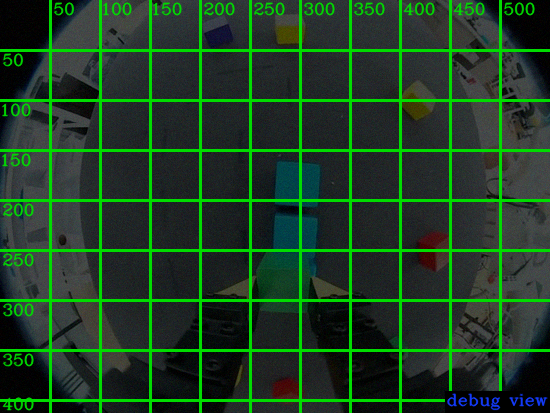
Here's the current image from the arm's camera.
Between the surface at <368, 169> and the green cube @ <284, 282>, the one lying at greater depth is the surface at <368, 169>.
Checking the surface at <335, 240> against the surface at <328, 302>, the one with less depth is the surface at <328, 302>.
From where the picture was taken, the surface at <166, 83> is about 14.4 cm away.
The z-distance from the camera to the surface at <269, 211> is 15.3 cm.
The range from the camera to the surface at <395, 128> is 14.9 cm.
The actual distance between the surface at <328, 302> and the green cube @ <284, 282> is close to 3.3 cm.
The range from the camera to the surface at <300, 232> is 12.5 cm.
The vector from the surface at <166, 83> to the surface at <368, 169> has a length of 24.8 cm.
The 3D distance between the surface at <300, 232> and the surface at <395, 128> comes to 14.8 cm.
